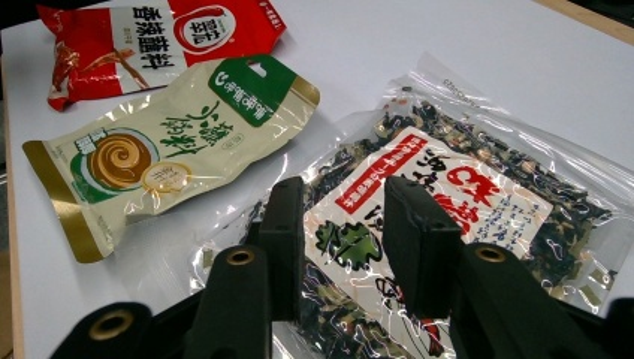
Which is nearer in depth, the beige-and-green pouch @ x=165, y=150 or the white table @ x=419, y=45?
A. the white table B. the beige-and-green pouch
B
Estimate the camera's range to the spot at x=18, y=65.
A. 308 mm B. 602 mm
A
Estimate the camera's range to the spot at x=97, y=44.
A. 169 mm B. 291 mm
B
